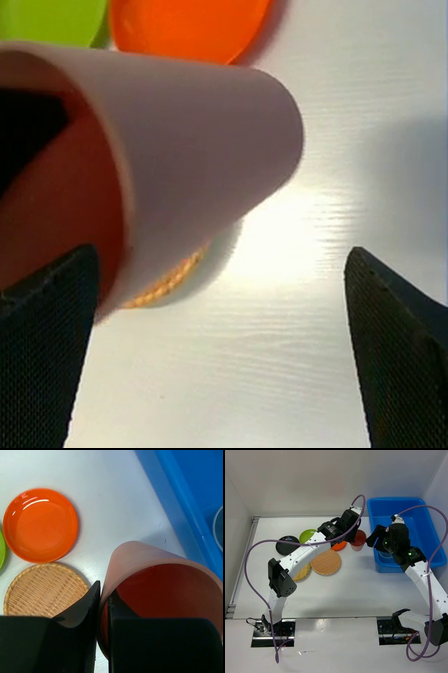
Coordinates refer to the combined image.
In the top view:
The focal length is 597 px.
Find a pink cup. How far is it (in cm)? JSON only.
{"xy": [155, 163], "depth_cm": 15.7}
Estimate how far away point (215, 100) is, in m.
0.196
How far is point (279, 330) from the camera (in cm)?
41.1
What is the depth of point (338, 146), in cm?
40.4
